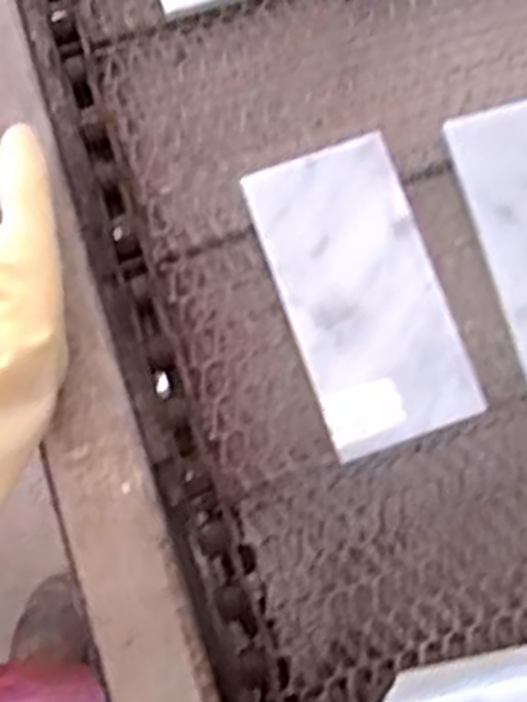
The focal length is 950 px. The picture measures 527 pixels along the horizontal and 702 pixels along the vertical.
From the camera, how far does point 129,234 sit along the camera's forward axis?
19.82 inches

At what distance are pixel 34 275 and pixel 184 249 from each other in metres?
0.090

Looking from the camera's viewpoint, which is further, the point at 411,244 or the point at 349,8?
the point at 349,8

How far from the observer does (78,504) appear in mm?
486

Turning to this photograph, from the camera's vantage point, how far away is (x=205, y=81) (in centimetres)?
54.1

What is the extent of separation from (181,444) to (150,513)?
0.041 meters

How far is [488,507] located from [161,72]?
0.302 metres

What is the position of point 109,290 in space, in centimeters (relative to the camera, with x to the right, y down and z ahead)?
(-8.3, -3.3, 51.7)

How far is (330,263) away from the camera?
49.0 cm

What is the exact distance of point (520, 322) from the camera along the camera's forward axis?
0.488m

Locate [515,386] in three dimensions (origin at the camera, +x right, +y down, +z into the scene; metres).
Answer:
(0.134, 0.019, 0.502)

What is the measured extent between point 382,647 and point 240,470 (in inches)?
4.47

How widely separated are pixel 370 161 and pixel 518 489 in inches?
7.43

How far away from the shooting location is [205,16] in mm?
541

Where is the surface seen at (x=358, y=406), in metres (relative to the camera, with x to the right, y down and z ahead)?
(0.049, 0.028, 0.488)

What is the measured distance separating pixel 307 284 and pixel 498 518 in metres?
0.156

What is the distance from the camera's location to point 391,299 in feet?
1.609

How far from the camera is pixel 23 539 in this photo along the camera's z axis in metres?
1.320

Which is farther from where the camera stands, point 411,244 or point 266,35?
point 266,35

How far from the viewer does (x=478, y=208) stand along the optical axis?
49.7 cm
